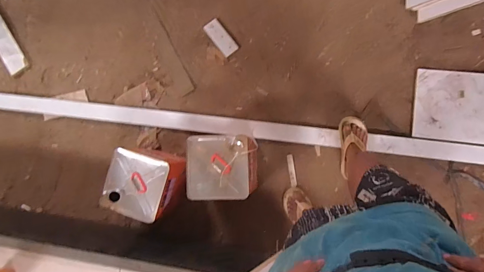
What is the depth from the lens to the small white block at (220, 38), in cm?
144.3
